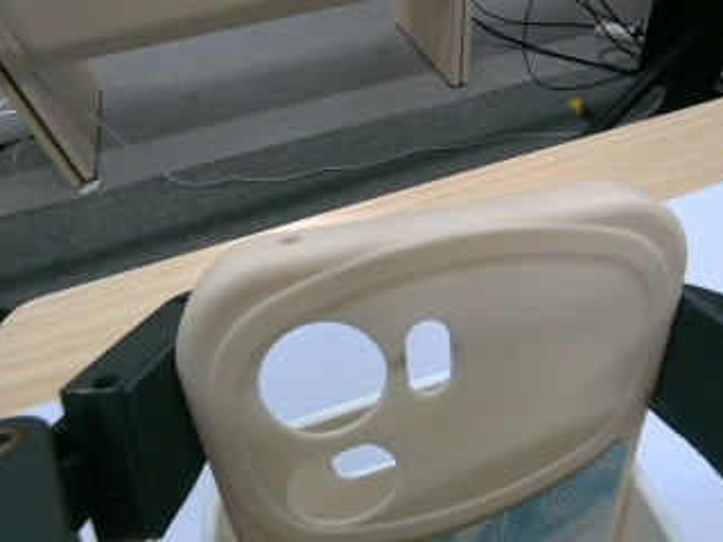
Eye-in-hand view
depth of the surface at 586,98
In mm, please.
1517 mm
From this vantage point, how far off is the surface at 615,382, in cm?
8.2 cm
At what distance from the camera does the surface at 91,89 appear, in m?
1.707 m
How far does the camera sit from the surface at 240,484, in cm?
8.0 cm
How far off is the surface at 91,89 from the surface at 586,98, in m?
1.632 m
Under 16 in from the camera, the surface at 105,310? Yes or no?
yes
